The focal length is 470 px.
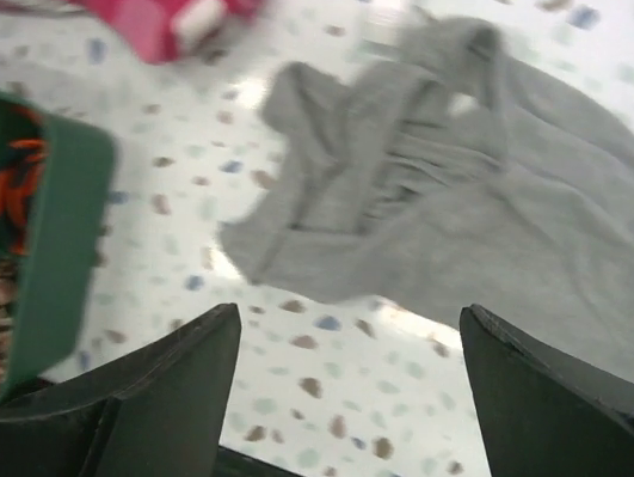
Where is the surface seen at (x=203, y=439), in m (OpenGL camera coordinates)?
(-0.028, -0.050, -0.116)

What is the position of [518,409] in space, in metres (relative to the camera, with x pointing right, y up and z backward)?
(0.043, -0.036, -0.094)

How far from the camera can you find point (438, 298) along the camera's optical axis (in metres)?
0.356

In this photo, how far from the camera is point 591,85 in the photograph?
1.047 feet

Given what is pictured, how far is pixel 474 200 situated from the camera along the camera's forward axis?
1.011ft

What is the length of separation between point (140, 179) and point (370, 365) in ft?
0.817

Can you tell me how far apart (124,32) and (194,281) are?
196 millimetres

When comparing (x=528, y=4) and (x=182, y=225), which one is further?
(x=182, y=225)

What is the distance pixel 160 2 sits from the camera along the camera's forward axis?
1.123 ft

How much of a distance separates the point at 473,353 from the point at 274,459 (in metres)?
0.325

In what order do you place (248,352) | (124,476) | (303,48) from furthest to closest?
(248,352) → (303,48) → (124,476)

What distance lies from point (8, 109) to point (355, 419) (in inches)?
13.87

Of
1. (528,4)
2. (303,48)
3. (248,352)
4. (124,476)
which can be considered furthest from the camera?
(248,352)

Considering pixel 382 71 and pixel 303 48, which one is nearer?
pixel 382 71

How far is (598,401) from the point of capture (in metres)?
0.069

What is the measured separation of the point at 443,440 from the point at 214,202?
26.9 cm

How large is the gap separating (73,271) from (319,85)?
25.2 cm

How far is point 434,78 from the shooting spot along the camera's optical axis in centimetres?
31.3

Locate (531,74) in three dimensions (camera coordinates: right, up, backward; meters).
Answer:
(0.154, 0.117, -0.329)

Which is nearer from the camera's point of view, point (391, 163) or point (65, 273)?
point (391, 163)

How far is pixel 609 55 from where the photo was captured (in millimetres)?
315

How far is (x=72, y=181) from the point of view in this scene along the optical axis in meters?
0.366

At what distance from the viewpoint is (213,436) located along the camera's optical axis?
0.406ft
